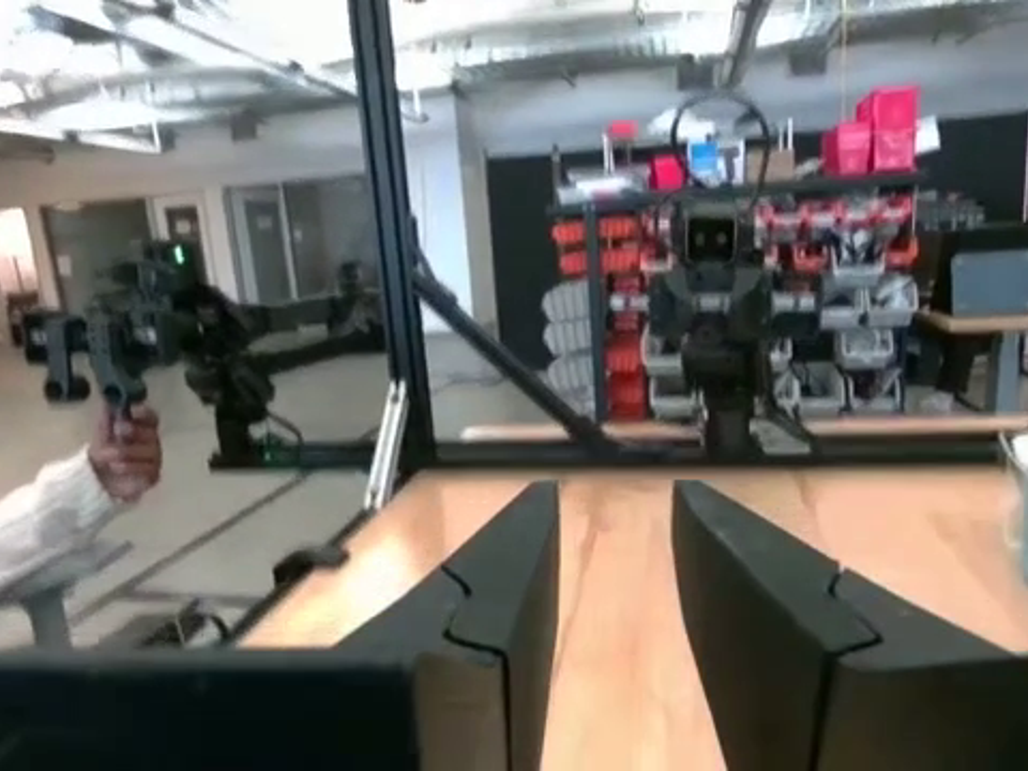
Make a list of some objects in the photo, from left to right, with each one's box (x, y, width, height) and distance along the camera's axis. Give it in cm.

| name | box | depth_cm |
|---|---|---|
| red storage bin | [598, 216, 42, 24] | 274.7 |
| red storage bin | [608, 375, 39, 47] | 289.0 |
| red storage bin | [822, 122, 50, 54] | 214.1 |
| red storage bin | [855, 86, 64, 45] | 207.3 |
| red storage bin | [872, 126, 45, 47] | 209.2 |

